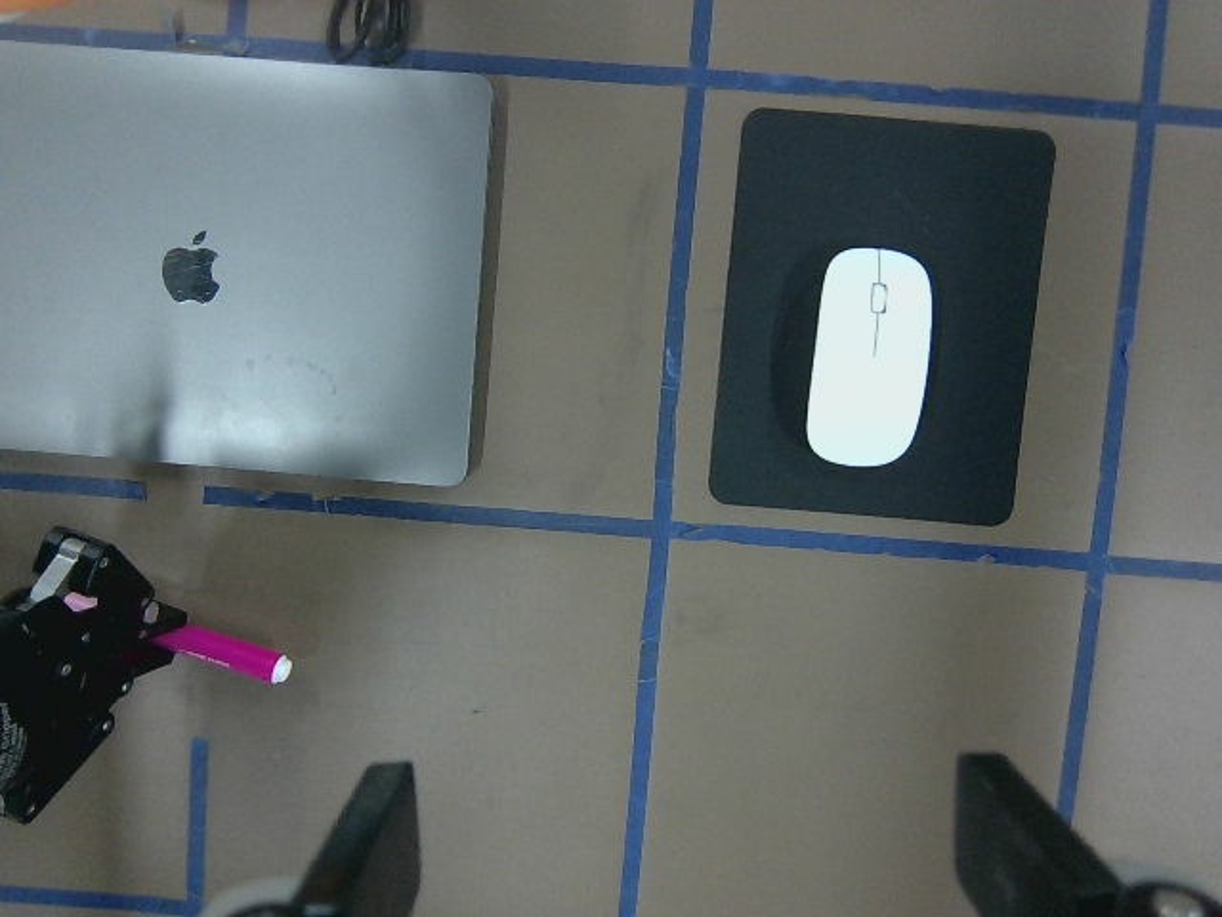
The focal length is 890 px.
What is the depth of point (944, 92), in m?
0.462
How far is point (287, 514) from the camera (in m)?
0.485
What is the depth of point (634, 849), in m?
0.499
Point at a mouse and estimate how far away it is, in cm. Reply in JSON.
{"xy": [875, 297], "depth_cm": 45.1}
